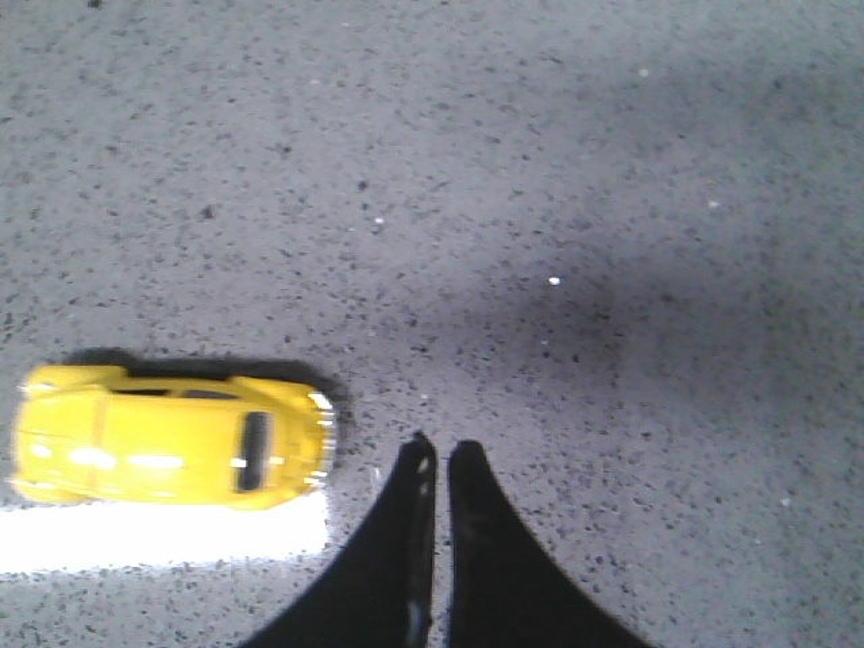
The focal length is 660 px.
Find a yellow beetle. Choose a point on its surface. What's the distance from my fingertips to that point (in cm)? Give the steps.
Where the fingertips would meet: pixel (441, 488), depth ≈ 11.7 cm
Yellow beetle: pixel (238, 442), depth ≈ 21.1 cm
Ahead = object depth - fingertip depth = 21.1 - 11.7 = 9.4 cm
Right of the fingertips ≈ -6.4 cm
Down from the fingertips ≈ 1.0 cm
Straight-line distance = sqrt(ahead^2 + right^2 + down^2) = sqrt(9.4^2 + (-6.4)^2 + 1.0^2) = 11.4 cm
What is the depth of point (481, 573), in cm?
7.5
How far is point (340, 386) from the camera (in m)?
0.252
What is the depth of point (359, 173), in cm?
25.8
